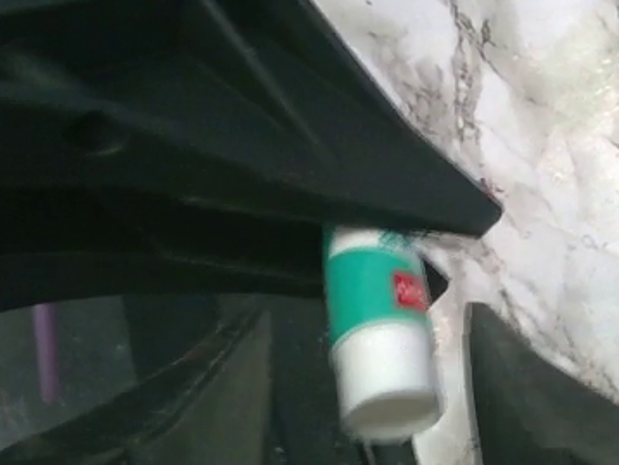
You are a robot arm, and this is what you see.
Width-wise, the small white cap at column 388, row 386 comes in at 17 millimeters.
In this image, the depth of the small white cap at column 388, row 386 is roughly 112 millimeters.
